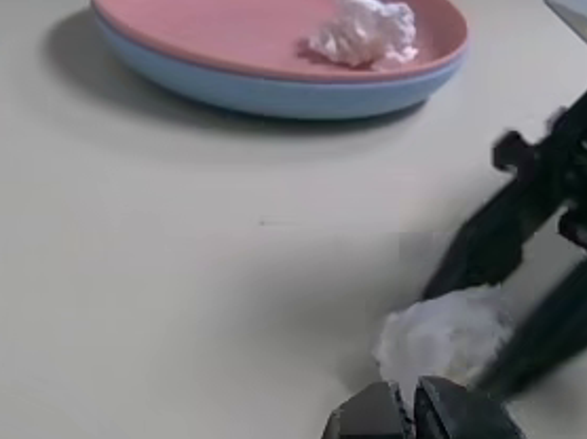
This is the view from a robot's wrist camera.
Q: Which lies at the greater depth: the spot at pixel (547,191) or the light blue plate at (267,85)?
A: the light blue plate at (267,85)
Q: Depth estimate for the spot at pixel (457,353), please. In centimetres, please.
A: 22.6 centimetres
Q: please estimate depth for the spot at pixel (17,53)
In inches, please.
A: 16.4 inches
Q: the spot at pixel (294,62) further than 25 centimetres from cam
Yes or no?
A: yes
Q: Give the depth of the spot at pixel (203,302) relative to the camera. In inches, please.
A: 10.5 inches
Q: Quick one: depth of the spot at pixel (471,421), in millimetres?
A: 76 millimetres
